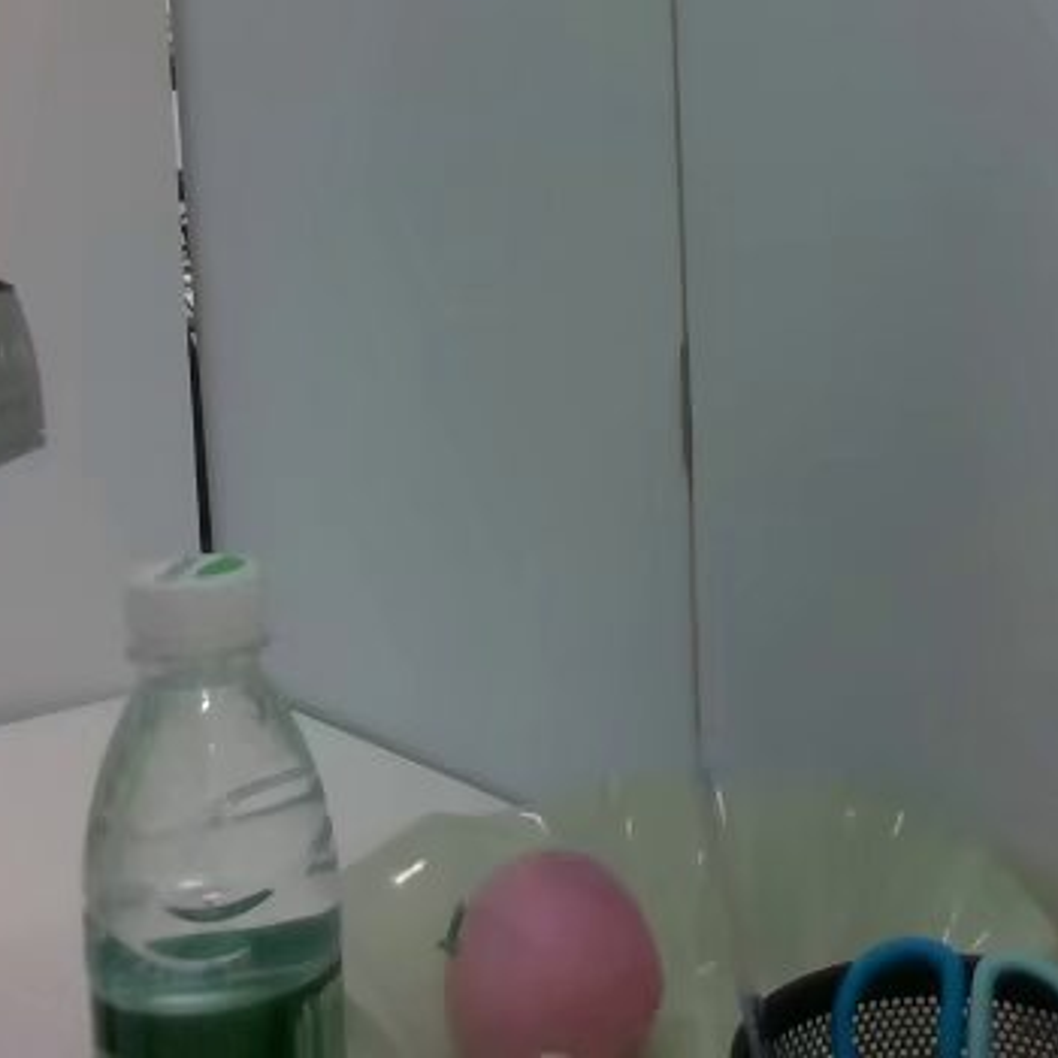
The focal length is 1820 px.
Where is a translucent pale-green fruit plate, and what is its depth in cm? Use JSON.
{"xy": [881, 893], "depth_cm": 58.4}
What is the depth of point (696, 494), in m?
0.662
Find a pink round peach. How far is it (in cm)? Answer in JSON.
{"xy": [551, 956], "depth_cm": 52.5}
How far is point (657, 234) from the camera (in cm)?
66.3
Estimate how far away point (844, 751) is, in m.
0.617
